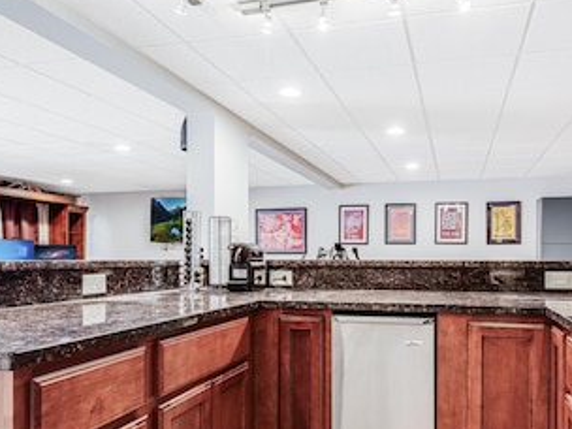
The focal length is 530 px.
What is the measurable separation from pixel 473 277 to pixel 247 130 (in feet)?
9.15

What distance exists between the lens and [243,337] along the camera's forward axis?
202cm

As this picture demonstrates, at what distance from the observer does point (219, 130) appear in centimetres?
422

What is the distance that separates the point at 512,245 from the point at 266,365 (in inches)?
271

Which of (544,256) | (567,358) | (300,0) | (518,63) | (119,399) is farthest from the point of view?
(544,256)

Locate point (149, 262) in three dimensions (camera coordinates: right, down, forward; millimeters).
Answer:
(-638, 239, 2587)

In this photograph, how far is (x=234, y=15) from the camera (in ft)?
9.01

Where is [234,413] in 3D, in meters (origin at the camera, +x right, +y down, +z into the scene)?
(-0.18, 0.74, 1.93)

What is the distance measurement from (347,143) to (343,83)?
1.92 m

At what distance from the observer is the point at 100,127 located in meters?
5.18

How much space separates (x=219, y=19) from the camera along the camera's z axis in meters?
2.79

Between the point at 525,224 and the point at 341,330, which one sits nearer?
the point at 341,330

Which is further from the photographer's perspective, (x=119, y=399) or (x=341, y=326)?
(x=341, y=326)

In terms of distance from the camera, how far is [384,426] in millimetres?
1939

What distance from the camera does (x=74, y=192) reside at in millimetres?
10085

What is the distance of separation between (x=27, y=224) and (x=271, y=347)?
813cm

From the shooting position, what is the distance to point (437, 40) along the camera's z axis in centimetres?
294

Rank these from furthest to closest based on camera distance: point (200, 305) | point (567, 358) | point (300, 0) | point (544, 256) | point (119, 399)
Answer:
point (544, 256) → point (300, 0) → point (200, 305) → point (567, 358) → point (119, 399)

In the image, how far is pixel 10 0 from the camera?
8.21 feet

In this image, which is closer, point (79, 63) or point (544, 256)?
point (79, 63)

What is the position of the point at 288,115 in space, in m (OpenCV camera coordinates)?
(0.05, -0.81, 4.49)

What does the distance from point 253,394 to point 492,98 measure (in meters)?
3.00

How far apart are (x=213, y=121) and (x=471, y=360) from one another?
9.49ft
